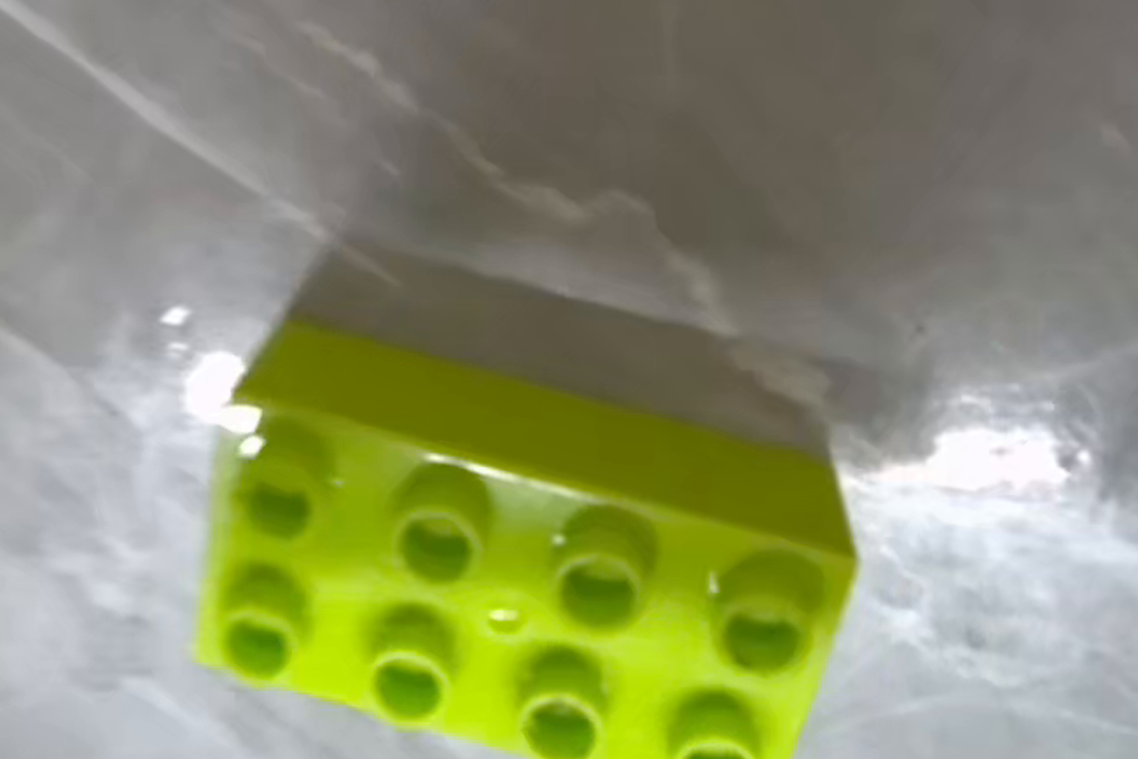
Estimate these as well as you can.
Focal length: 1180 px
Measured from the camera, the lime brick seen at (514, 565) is 12 cm away.
